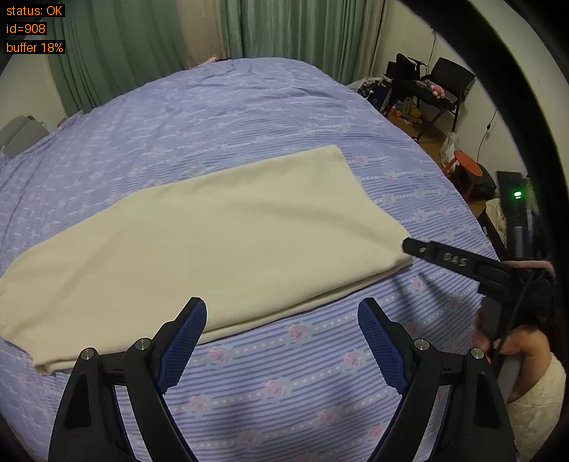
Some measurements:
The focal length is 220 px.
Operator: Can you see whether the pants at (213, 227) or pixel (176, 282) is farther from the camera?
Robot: pants at (213, 227)
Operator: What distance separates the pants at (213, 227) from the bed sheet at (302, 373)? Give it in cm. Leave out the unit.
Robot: 21.7
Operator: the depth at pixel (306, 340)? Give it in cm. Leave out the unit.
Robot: 22.3
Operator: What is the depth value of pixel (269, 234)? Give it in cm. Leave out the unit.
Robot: 28.9
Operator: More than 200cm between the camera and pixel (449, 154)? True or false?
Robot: false
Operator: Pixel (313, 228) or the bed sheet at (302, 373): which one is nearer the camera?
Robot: bed sheet at (302, 373)
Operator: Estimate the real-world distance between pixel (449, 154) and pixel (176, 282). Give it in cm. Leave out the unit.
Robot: 186.6
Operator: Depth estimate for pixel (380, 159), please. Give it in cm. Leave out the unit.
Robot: 40.3
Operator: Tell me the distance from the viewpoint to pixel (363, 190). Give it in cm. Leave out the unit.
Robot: 34.6
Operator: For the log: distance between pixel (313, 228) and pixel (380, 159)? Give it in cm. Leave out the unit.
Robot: 24.8
